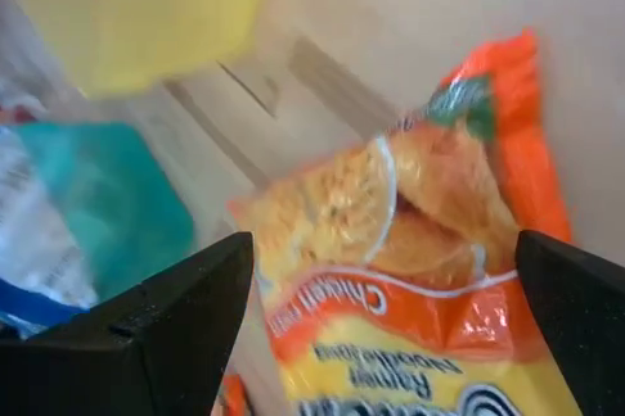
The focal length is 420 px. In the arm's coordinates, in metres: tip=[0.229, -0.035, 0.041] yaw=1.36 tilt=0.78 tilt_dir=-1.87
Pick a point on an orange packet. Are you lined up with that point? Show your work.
Orange packet: pixel (422, 262)
Where the gripper would land if lowered straight down: (410, 246)
Offset right in the image ≈ 0.003 m
Offset up in the image ≈ -0.003 m
Image right, in the arm's axes = (cos(yaw), sin(yaw)) = (cos(1.36), sin(1.36)) = (0.209, 0.978)
Image up, in the arm's axes = (-sin(yaw), cos(yaw)) = (-0.978, 0.209)
Move = offset right × image right + offset up × image up = 0.003 × (0.209, 0.978) + (-0.003) × (-0.978, 0.209) = (0.004, 0.002) m
New position = tip + move = (0.229, -0.035) + (0.004, 0.002) = (0.233, -0.033) m
Distance to move = √(0.004² + 0.002²) = 0.004 m
Lined up (within 0.02 m)? 0.004 < 0.02, so yes
